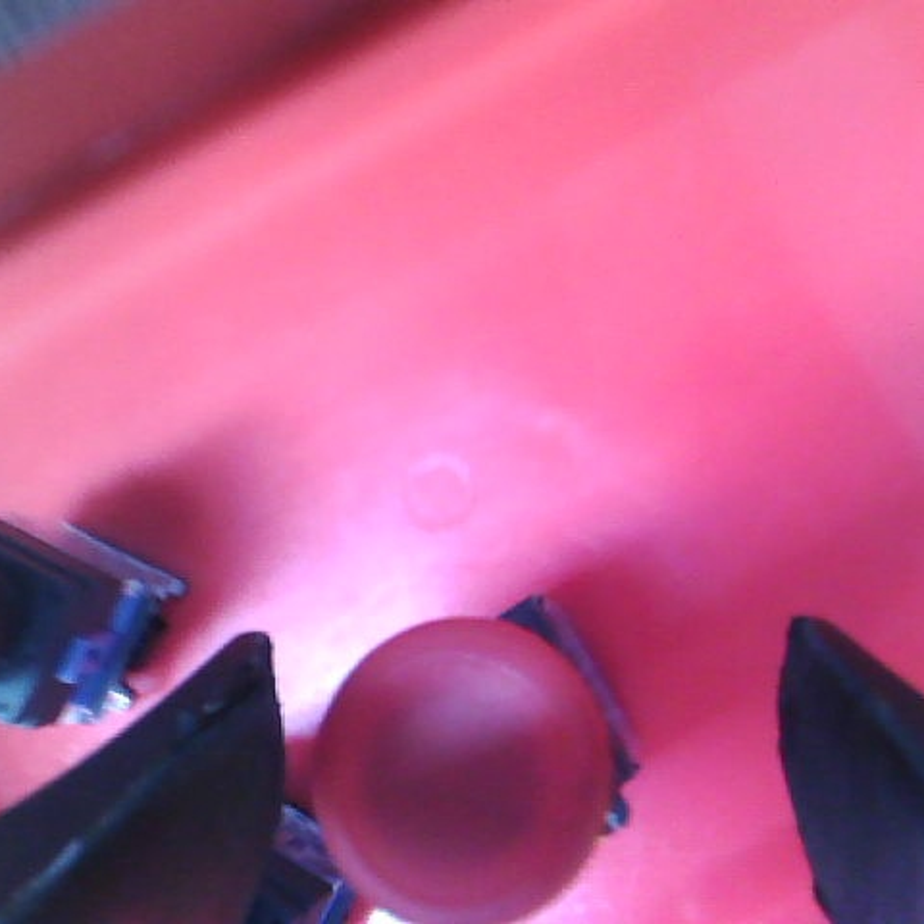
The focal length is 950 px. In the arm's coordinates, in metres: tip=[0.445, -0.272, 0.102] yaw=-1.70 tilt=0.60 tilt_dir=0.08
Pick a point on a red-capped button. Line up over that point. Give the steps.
Red-capped button: at (462, 765)
Going straight down, the gripper lands at: (549, 700)
Offset right in the picture ≈ -0.011 m
Offset up in the picture ≈ -0.007 m
Picture right, in the arm's axes = (cos(yaw), sin(yaw)) = (cos(-1.70), sin(-1.70)) = (-0.129, -0.992)
Picture up, in the arm's axes = (-sin(yaw), cos(yaw)) = (0.992, -0.129)
Move = offset right · picture right + offset up · picture up = -0.011 · (-0.129, -0.992) + (-0.007) · (0.992, -0.129) = (-0.006, 0.012) m
Target = tip + move = (0.445, -0.272) + (-0.006, 0.012) = (0.439, -0.260) m
Distance to move = √((-0.006)² + 0.012²) = 0.013 m
Lined up already (within 0.02 m)? 0.013 < 0.02, so yes
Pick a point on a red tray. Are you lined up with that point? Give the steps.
Red tray: at (724, 291)
Going straight down, the gripper lands at: (549, 700)
Offset right in the picture ≈ 0.029 m
Offset up in the picture ≈ 0.079 m
Picture right, in the arm's axes = (cos(yaw), sin(yaw)) = (cos(-1.70), sin(-1.70)) = (-0.129, -0.992)
Picture up, in the arm's axes = (-sin(yaw), cos(yaw)) = (0.992, -0.129)
Move = offset right · picture right + offset up · picture up = 0.029 · (-0.129, -0.992) + 0.079 · (0.992, -0.129) = (0.075, -0.039) m
Target = tip + move = (0.445, -0.272) + (0.075, -0.039) = (0.520, -0.311) m
Distance to move = √(0.075² + (-0.039)²) = 0.085 m
Lined up (within 0.02 m)? 0.085 ≥ 0.02, so no
